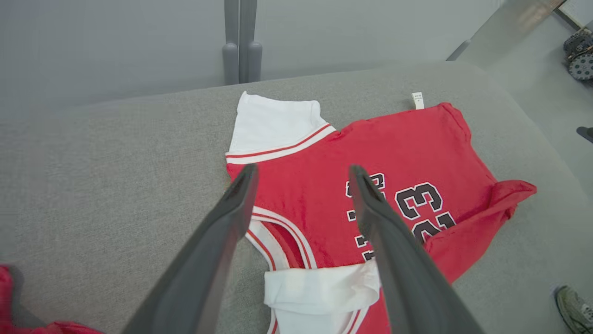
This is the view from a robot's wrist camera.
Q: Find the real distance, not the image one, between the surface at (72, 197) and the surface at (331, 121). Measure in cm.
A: 34 cm
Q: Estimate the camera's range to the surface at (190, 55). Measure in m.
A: 0.57 m
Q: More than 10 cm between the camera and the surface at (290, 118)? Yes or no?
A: yes
